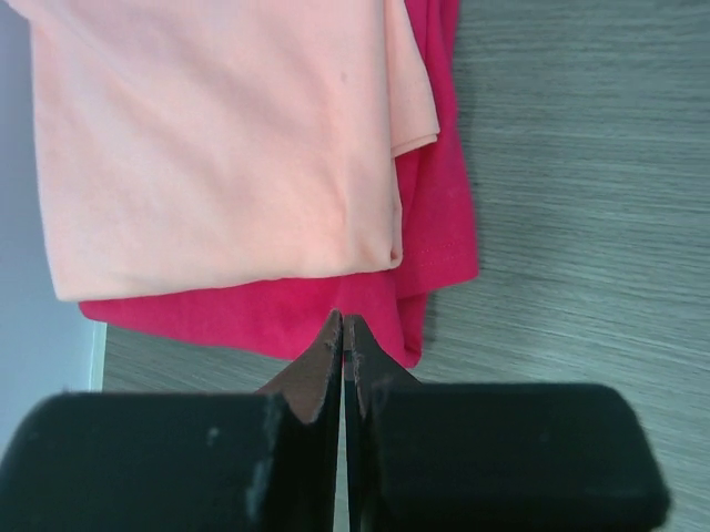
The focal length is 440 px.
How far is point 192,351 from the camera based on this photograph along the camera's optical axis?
309 millimetres

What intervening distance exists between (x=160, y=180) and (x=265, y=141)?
2.77 inches

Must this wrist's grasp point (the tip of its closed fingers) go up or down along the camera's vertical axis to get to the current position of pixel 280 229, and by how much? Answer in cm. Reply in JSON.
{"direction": "up", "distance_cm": 3.6}

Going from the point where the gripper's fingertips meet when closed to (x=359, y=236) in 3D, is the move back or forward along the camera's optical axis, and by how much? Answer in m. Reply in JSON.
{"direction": "forward", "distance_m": 0.042}

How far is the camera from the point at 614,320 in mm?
213

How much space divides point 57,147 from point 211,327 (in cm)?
15.0

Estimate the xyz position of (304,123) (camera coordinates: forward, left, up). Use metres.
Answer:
(0.203, 0.024, 0.068)

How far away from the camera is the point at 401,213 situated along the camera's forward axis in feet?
0.670

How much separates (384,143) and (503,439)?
0.173m

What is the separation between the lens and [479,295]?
23.5cm

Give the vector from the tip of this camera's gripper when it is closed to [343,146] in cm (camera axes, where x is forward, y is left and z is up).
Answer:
(4.6, 0.2, 7.3)

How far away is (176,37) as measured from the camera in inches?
9.12

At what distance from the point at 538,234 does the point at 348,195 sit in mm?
103

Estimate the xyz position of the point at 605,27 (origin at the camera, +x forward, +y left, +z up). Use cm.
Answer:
(20.7, -12.0, 11.6)

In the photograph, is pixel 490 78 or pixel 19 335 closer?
pixel 490 78

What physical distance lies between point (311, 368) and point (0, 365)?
0.342m

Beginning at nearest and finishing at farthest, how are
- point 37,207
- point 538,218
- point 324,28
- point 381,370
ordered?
1. point 381,370
2. point 324,28
3. point 538,218
4. point 37,207

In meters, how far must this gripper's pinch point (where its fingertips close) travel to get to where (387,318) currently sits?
0.070

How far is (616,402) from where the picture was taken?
0.035m

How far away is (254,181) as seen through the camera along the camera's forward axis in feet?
0.696

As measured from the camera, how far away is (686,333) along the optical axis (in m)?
0.203

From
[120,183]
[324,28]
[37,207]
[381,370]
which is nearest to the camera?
[381,370]

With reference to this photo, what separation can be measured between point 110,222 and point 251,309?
0.098 m

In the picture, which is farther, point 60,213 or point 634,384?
point 60,213

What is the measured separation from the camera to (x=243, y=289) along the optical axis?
0.835 feet

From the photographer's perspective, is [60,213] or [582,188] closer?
[582,188]

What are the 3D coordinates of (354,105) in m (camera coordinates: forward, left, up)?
(0.195, 0.001, 0.073)
